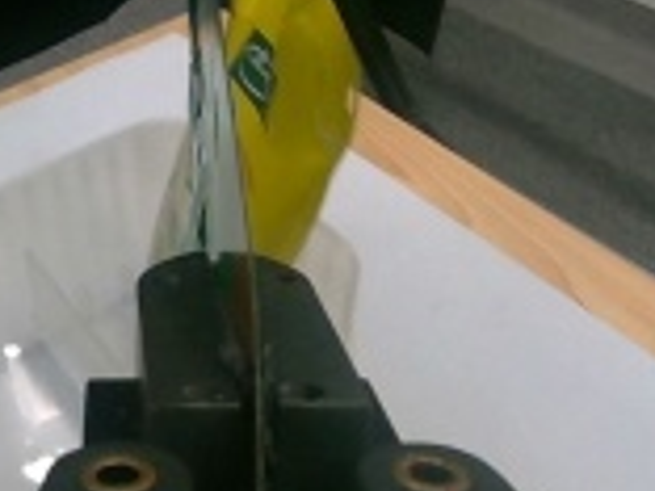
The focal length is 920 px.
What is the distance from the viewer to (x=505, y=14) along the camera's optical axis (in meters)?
1.951

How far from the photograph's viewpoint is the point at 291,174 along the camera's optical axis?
27.7 cm

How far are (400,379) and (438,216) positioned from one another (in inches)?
4.55

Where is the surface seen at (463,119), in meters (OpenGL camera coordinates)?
(0.228, 0.219, -1.688)

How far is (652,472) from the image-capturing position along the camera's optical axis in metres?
0.409

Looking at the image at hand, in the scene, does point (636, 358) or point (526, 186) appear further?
point (526, 186)

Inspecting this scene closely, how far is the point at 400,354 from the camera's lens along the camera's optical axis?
1.452ft

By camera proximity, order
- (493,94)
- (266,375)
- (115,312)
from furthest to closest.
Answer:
(493,94)
(115,312)
(266,375)

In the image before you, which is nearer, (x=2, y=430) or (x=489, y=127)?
(x=2, y=430)

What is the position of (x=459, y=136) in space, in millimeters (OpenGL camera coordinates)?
(217, 186, -1654)

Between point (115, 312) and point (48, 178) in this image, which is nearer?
point (48, 178)

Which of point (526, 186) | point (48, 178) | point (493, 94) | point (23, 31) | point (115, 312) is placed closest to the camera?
point (48, 178)

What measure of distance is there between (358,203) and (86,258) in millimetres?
162

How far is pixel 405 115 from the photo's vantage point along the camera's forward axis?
5.325 ft

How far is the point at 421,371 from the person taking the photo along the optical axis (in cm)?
43.6

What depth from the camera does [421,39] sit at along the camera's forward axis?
1.608 meters

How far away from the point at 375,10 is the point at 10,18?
2.100 feet

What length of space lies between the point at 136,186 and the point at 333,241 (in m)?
0.113

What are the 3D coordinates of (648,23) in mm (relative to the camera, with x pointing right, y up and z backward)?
(578, 410, -1857)

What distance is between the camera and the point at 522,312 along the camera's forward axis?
1.537 feet

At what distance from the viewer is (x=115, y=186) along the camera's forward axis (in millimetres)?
418

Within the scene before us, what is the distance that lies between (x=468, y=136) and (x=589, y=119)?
8.60 inches

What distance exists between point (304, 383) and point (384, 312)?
378mm
